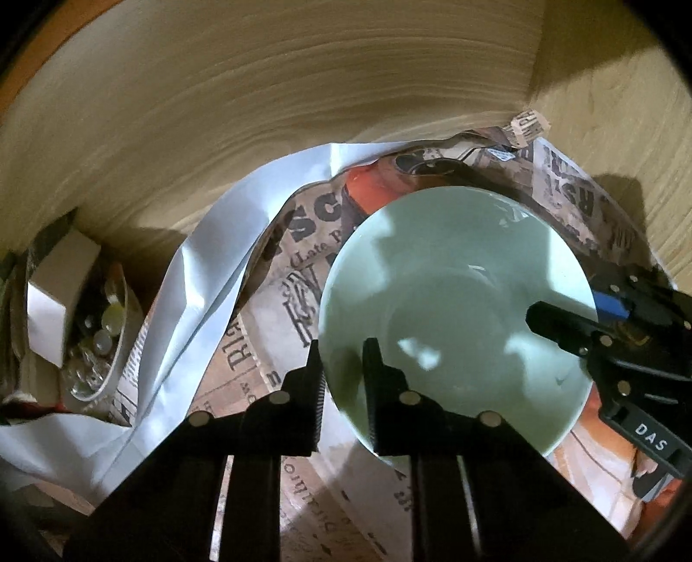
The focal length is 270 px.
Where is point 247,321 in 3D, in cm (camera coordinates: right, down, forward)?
(-5.8, 2.5, 14.8)

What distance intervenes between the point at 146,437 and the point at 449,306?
0.205 meters

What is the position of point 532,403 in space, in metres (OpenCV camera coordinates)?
(0.097, 0.064, 0.101)

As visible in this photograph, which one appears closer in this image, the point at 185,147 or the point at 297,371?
the point at 297,371

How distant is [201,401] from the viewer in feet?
0.415

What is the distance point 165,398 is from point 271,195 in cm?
15.1

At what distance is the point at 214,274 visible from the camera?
146mm

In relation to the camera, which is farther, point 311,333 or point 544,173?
point 544,173

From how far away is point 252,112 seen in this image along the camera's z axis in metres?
0.123

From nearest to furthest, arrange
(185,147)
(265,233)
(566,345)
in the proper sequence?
1. (566,345)
2. (185,147)
3. (265,233)

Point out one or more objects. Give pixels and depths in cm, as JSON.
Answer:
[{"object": "pale green bowl", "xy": [458, 302], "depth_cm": 13.9}, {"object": "wooden back wall", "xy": [302, 87], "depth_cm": 12.3}, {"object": "white sheet", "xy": [199, 276], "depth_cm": 13.8}]

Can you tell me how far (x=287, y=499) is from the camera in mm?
101

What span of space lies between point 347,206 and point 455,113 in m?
0.127

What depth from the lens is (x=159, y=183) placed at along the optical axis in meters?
0.126

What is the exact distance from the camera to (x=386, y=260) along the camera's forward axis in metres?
0.131

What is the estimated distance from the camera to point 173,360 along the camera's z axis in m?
0.130

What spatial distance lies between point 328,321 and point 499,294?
0.101 meters

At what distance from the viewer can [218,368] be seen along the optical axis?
13.5cm
